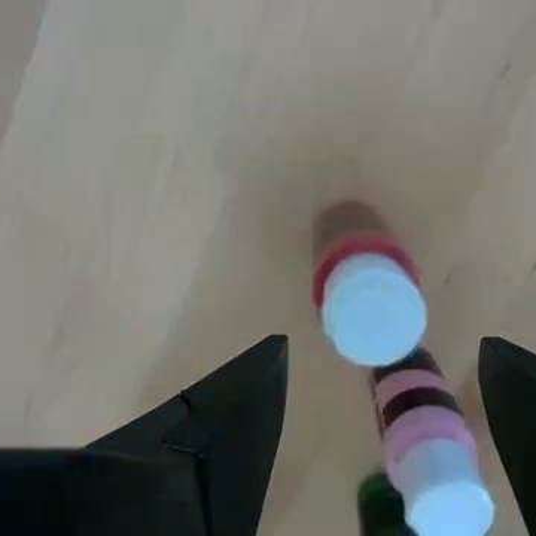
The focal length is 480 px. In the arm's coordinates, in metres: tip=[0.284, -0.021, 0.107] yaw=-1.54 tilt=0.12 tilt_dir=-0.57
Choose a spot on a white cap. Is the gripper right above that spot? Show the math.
White cap: pixel (374, 305)
Going straight down, the gripper lands at: (371, 328)
Gap right in the image ≈ 0.001 m
Gap up in the image ≈ 0.006 m
Image right, in the arm's axes = (cos(yaw), sin(yaw)) = (cos(-1.54), sin(-1.54)) = (0.031, -1.000)
Image up, in the arm's axes = (-sin(yaw), cos(yaw)) = (1.000, 0.031)
Move = gap right · image right + gap up · image up = 0.001 · (0.031, -1.000) + 0.006 · (1.000, 0.031) = (0.006, -0.001) m
New position = tip + move = (0.284, -0.021) + (0.006, -0.001) = (0.290, -0.022) m
Distance to move = √(0.006² + (-0.001)²) = 0.006 m
Lined up (within 0.02 m)? 0.006 < 0.02, so yes
